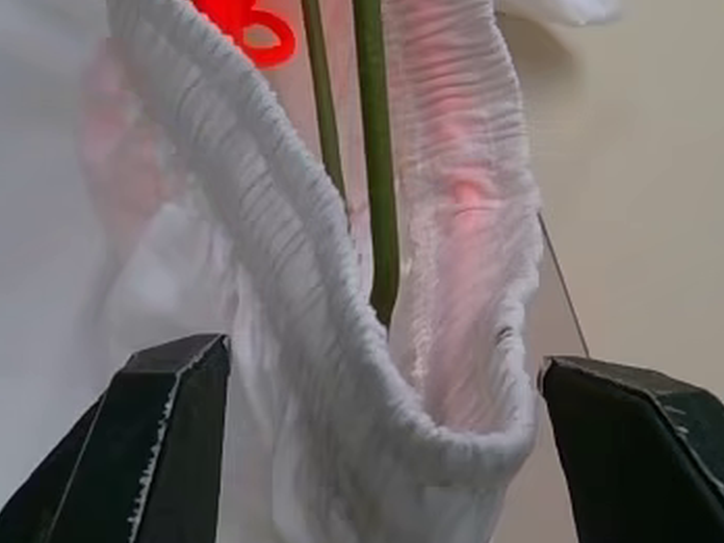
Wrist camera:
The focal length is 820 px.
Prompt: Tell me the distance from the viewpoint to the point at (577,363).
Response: 9.1 cm.

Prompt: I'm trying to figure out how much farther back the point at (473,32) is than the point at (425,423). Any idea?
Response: 6.0 cm.

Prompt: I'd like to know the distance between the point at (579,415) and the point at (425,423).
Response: 1.7 cm.

